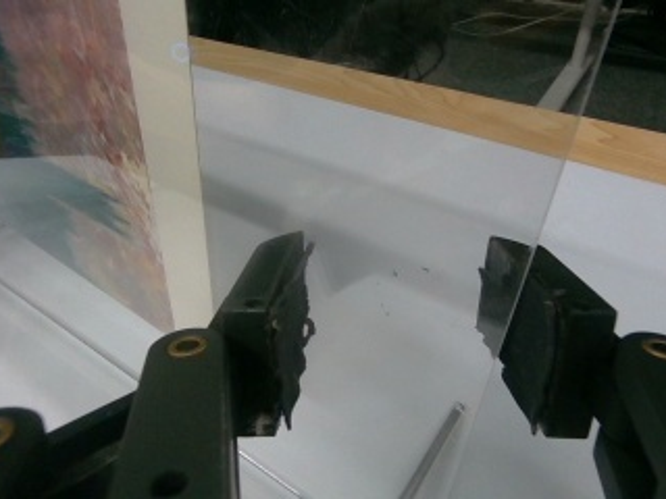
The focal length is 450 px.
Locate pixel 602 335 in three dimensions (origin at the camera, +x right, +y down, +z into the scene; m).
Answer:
(0.044, 0.014, 0.072)

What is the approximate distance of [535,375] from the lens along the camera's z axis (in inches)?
3.11

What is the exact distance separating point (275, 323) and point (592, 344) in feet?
0.172

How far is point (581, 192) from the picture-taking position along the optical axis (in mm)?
277

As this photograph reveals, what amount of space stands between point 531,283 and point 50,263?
1.013 ft

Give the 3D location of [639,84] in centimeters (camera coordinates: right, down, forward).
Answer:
(101.6, -54.8, 144.3)

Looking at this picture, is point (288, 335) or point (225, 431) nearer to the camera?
point (225, 431)

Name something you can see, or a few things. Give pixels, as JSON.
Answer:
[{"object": "clear panel", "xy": [379, 188]}]

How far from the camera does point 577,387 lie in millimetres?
75

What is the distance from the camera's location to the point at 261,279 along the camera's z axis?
3.29 inches

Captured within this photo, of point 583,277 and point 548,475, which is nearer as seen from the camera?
point 548,475

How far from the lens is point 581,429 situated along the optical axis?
0.078 m

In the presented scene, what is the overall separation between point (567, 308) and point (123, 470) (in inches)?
2.64

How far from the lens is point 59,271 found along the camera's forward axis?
0.961 ft

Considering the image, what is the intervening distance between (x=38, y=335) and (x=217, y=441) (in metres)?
0.256

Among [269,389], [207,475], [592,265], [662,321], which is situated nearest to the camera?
[207,475]

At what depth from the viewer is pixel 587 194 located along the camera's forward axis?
0.904 feet

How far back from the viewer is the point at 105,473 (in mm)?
63
